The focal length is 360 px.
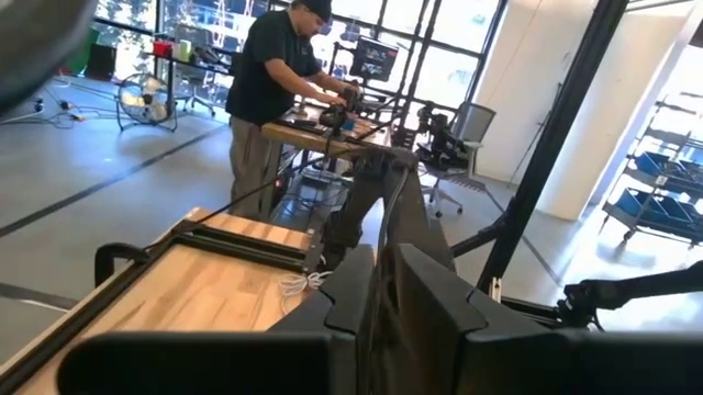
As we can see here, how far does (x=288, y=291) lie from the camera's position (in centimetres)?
75.4

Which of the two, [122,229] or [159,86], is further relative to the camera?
[159,86]

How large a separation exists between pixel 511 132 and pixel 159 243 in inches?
180.12

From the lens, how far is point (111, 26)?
436.1cm

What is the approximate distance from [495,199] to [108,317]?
450.0cm

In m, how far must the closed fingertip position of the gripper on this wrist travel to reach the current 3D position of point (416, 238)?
0.248

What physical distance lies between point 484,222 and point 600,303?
3095mm

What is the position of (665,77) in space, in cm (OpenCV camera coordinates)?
(333.1, -132.4, 376.5)

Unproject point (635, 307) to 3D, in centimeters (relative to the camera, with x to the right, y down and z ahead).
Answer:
(237.7, 90.2, 296.7)

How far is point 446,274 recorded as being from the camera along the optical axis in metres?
0.083

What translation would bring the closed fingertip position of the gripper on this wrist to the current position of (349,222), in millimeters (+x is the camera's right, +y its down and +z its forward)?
(-18, 24, 615)

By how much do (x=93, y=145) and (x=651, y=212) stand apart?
5.879m

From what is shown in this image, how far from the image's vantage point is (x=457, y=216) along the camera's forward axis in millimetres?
3726

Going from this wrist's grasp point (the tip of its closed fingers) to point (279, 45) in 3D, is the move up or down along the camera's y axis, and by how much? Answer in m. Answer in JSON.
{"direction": "up", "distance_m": 0.792}

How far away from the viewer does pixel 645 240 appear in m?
4.438

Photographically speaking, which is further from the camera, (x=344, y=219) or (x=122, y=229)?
(x=122, y=229)

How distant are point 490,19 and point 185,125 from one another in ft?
12.852

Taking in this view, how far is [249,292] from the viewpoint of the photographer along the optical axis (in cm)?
73.1

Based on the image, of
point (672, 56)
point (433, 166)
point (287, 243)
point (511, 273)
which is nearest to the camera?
point (287, 243)

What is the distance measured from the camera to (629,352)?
0.035 m

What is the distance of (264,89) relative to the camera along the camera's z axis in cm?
184.5

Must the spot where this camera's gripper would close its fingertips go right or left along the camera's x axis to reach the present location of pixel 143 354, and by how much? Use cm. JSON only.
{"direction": "left", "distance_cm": 3.1}

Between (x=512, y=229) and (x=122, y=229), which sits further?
(x=122, y=229)

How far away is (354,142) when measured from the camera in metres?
2.055

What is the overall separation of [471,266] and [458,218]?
2.960 ft

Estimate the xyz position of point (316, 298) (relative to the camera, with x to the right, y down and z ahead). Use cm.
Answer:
(-0.7, 1.9, 7.0)

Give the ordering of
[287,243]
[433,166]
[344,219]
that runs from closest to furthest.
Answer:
[344,219]
[287,243]
[433,166]
